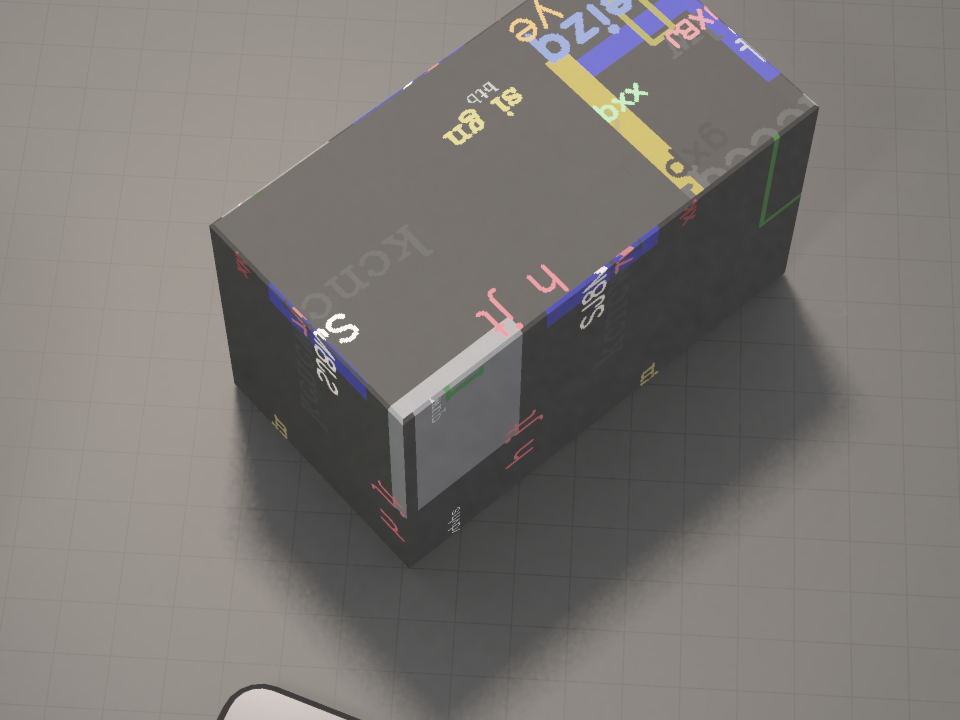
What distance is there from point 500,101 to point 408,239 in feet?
0.139

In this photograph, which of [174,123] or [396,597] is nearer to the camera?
[396,597]

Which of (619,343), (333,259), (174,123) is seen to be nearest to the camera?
(333,259)

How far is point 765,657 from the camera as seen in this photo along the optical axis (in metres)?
0.615

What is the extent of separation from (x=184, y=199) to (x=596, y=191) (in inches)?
5.29

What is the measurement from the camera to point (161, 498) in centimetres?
63.4

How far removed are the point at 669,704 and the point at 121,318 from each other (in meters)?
0.169

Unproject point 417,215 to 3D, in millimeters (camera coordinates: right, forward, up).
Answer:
(-14, 585, 32)

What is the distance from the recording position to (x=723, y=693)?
2.004 ft

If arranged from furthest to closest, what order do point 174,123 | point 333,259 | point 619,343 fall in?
point 174,123 > point 619,343 > point 333,259

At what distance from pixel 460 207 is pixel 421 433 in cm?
5.3

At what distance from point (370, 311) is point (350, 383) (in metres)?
0.016

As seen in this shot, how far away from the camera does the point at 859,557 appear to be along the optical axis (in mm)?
628

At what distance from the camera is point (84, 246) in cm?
66.9

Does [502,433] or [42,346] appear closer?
[502,433]

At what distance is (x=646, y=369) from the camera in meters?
0.643

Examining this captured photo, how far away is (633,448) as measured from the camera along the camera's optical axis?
0.642 meters

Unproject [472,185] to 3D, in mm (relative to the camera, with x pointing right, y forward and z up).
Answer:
(-2, 589, 39)

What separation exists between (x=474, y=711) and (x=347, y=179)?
4.98 inches

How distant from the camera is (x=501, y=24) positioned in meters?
0.611

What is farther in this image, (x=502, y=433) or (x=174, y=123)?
(x=174, y=123)

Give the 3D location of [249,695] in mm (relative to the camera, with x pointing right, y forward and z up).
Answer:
(-52, 597, -76)

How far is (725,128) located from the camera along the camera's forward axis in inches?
23.49
